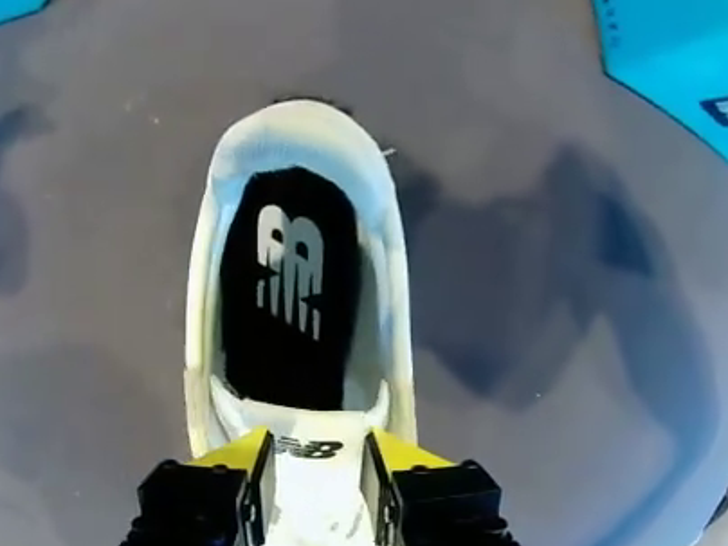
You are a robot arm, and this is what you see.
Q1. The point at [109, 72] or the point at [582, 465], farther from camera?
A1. the point at [582, 465]

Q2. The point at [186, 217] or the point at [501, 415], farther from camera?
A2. the point at [501, 415]

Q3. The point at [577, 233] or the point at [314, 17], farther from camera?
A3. the point at [577, 233]

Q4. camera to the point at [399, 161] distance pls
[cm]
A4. about 20.2 cm

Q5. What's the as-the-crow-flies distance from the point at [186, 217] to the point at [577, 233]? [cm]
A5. about 24.4 cm

